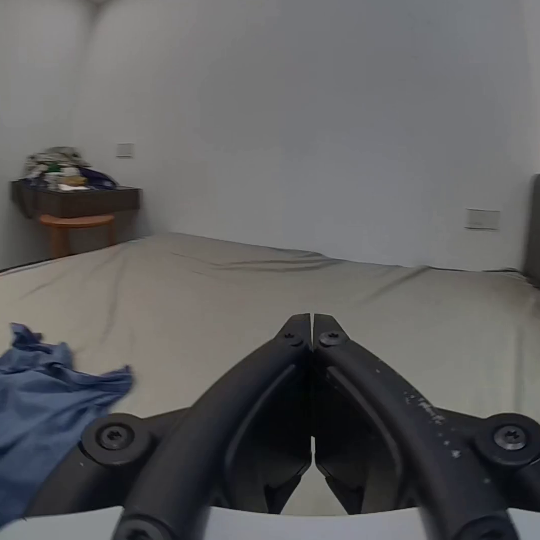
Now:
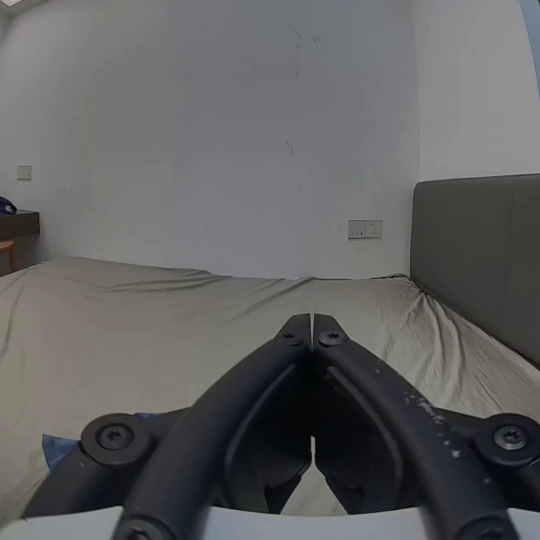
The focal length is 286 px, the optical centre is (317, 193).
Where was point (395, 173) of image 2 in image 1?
[513, 163]
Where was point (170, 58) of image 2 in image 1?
[280, 41]
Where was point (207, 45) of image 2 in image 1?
[319, 28]
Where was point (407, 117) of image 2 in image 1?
[524, 105]
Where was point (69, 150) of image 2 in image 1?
[174, 131]
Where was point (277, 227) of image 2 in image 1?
[395, 214]
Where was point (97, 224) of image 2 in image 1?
[203, 204]
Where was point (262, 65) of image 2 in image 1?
[379, 48]
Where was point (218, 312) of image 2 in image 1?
[341, 297]
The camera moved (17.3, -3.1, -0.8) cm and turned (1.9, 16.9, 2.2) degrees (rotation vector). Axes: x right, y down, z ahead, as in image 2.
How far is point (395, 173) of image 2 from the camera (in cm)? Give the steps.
Match in image 1: (513, 163)
Lens distortion: too large to triangulate
Depth by eye ~ 144.7 cm
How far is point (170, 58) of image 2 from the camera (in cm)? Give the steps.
Match in image 1: (280, 41)
Lens distortion: too large to triangulate
Depth by eye ~ 133.5 cm
